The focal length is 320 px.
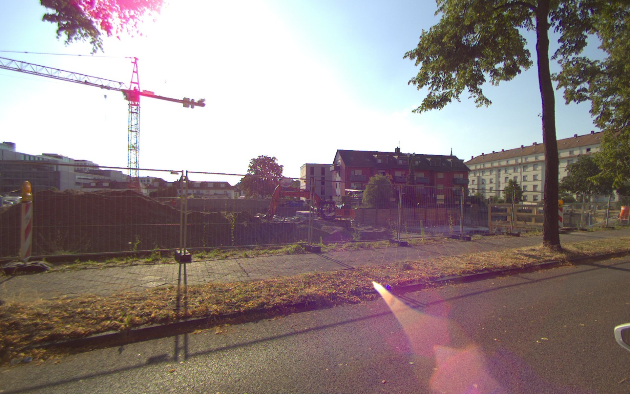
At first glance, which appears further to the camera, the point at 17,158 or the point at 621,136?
the point at 621,136

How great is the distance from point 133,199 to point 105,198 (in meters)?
1.22

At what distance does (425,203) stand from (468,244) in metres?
55.7

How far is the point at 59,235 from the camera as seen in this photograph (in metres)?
12.6

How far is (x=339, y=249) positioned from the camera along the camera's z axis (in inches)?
363

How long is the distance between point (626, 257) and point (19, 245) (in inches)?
586

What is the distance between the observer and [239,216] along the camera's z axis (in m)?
20.9

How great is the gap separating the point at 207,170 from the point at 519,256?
8.20 metres

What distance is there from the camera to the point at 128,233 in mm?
14048

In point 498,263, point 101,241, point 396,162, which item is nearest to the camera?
point 498,263

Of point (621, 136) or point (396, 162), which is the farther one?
point (396, 162)

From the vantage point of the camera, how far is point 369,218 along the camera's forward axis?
5472 centimetres

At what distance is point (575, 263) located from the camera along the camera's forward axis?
8.43 meters

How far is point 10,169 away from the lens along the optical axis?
602 centimetres

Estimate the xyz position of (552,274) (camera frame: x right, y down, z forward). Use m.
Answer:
(5.06, 1.55, 6.96)

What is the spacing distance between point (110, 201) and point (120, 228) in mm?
1593

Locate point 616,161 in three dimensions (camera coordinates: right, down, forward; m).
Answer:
(15.78, -1.92, 17.05)

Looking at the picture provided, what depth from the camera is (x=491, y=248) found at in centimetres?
974

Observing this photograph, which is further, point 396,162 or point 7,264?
point 396,162

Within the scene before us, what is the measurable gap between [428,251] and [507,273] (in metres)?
2.33

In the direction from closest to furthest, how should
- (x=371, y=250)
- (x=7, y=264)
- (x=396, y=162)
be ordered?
(x=7, y=264), (x=371, y=250), (x=396, y=162)

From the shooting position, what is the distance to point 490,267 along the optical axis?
729cm

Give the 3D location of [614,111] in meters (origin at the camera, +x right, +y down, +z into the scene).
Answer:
(17.66, -5.03, 19.19)
